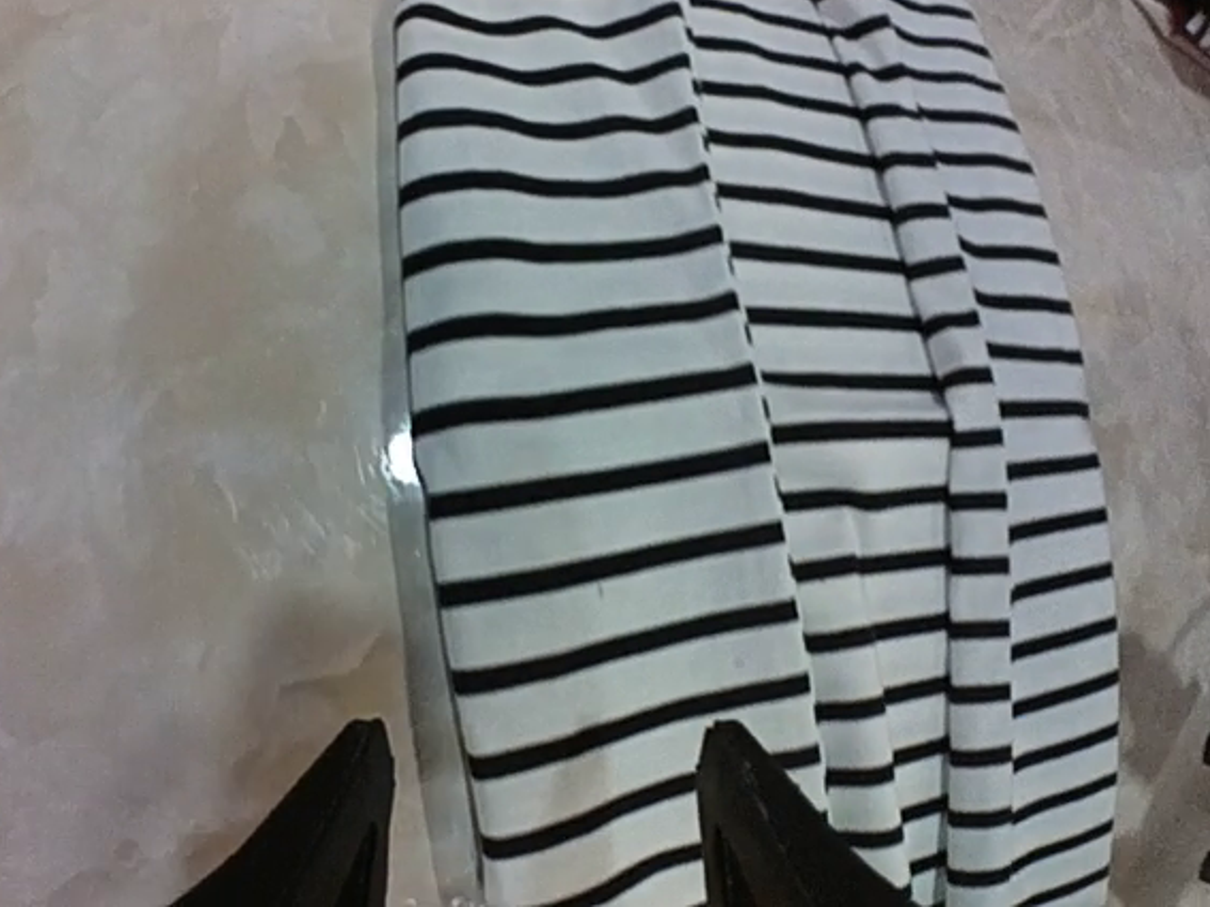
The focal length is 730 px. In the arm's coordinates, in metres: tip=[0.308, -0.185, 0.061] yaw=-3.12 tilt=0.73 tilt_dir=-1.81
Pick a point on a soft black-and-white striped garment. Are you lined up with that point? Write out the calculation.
Soft black-and-white striped garment: pixel (750, 417)
Where the gripper would land, going straight down: (494, 705)
Offset right in the image ≈ 0.058 m
Offset up in the image ≈ 0.062 m
Image right, in the arm's axes = (cos(yaw), sin(yaw)) = (cos(-3.12), sin(-3.12)) = (-1.000, -0.022)
Image up, in the arm's axes = (-sin(yaw), cos(yaw)) = (0.022, -1.000)
Move = offset right × image right + offset up × image up = 0.058 × (-1.000, -0.022) + 0.062 × (0.022, -1.000) = (-0.057, -0.063) m
New position = tip + move = (0.308, -0.185) + (-0.057, -0.063) = (0.251, -0.248) m
Length of the move = √((-0.057)² + (-0.063)²) = 0.085 m
Lined up (within 0.02 m)? 0.085 ≥ 0.02, so no
